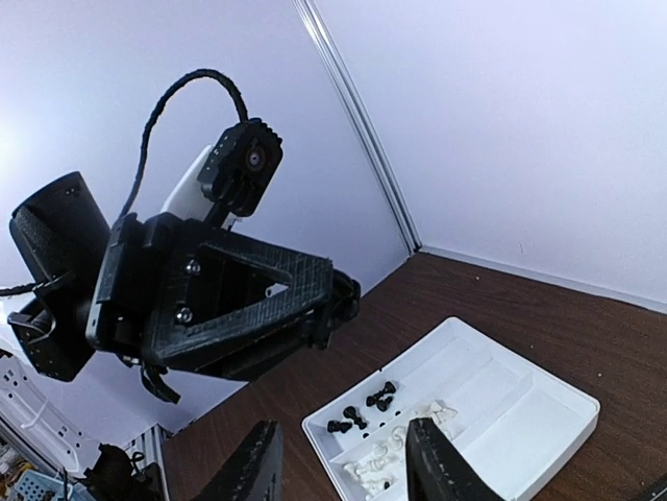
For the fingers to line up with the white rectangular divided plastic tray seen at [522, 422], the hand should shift 21 centimetres right.
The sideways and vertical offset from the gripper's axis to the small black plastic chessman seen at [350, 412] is 1 centimetre right and 31 centimetres down.
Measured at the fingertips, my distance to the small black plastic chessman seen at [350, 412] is 41 centimetres.
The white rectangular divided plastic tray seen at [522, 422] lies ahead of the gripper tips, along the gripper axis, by 17 centimetres.
